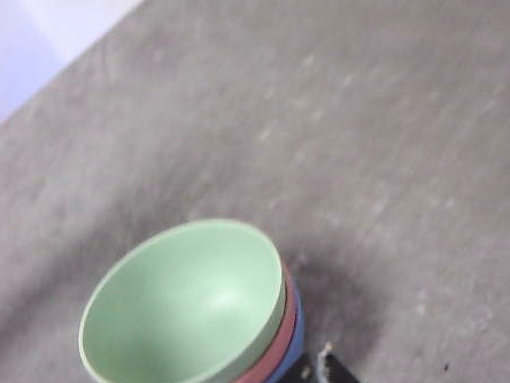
Ignoring left-right and up-down, how far ahead of the fingers along the tool axis is the green bowl at [184, 305]?
I'd say 29.0 cm.
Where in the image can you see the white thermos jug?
I don't see the white thermos jug anywhere in the frame.
